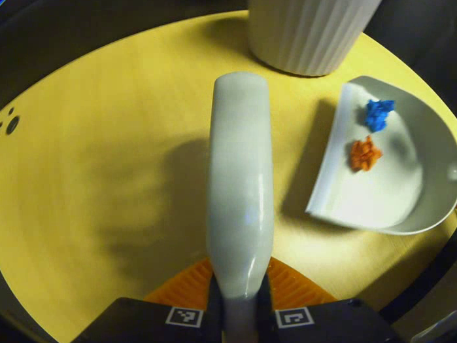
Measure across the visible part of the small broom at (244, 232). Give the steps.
Actual size ≈ 3.3 cm
Opposite edges: (206, 232), (273, 232)
Size in the image = 273 - 206 = 67 px
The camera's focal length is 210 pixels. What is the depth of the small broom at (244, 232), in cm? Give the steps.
Depth = focal length · actual size / size in the image = 210 · 3.3 / 67 = 10.3 cm
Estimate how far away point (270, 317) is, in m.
0.063
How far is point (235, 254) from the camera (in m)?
0.089
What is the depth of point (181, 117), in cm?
25.3
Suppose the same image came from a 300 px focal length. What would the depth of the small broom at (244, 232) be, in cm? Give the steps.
Depth = focal length · actual size / size in the image = 300 · 3.3 / 67 = 14.8 cm
